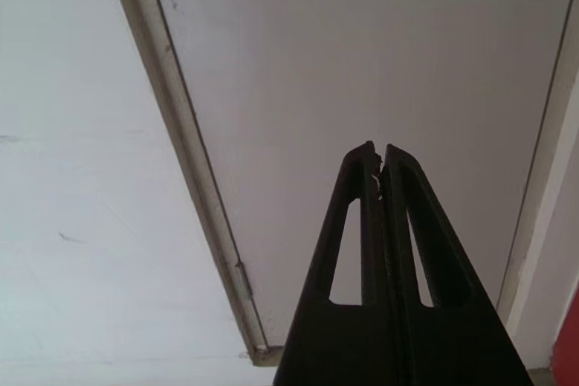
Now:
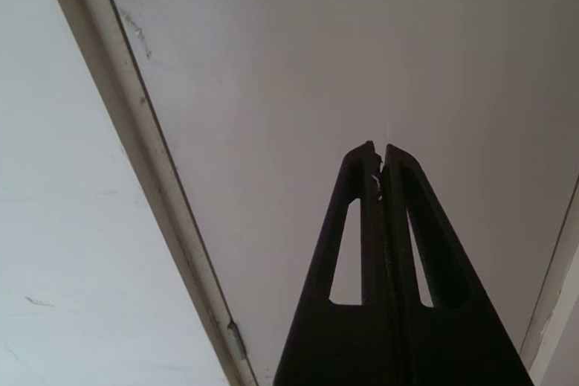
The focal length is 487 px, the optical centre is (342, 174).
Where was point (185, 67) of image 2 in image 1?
[204, 17]
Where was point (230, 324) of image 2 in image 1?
[237, 263]
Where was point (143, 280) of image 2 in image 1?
[163, 216]
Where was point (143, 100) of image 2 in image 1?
[168, 47]
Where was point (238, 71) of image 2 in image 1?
[249, 21]
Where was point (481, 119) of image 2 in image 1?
[455, 65]
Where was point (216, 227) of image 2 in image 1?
[227, 167]
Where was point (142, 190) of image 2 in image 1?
[165, 128]
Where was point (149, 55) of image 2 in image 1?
[175, 7]
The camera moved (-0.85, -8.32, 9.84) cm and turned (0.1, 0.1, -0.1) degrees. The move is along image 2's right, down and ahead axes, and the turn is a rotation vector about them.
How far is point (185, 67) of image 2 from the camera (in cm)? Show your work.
Match in image 1: (204, 17)
Lens distortion: small
Without the rotation = (204, 17) rotated by (-0.1, -0.1, 0.1) degrees = (203, 18)
Parallax in y = 18 − 67 = -49 px
Pixels from centre = 18 − 174 = -156 px
Depth = (focal length × move down − pixels from centre × move ahead) / parallax = (487 × (-8.32) − (-156) × 9.84) / (-49) = (-4051.84 − (-1535.04)) / (-49) = -2516.8 / (-49) = 51.4 cm
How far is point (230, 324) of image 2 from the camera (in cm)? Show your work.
Match in image 1: (237, 263)
Lens distortion: small
Without the rotation = (237, 263) rotated by (-0.1, -0.1, 0.1) degrees = (236, 264)
Parallax in y = 264 − 324 = -60 px
Pixels from centre = 264 − 174 = 90 px
Depth = (focal length × move down − pixels from centre × move ahead) / parallax = (487 × (-8.32) − 90 × 9.84) / (-60) = (-4051.84 − 885.6) / (-60) = -4937.44 / (-60) = 82.3 cm
